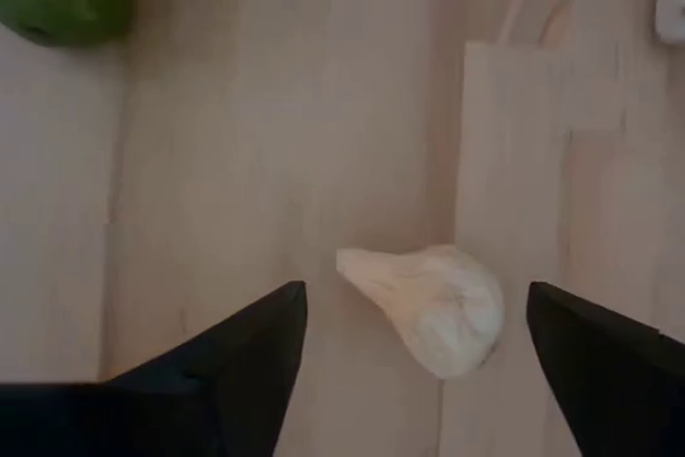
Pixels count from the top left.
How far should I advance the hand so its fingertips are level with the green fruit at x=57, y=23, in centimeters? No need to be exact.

about 6 centimeters

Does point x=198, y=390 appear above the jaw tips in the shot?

no

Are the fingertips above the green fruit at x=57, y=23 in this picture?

no

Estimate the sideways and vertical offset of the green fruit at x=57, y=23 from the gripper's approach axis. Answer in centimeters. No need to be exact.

left 12 centimeters and up 7 centimeters

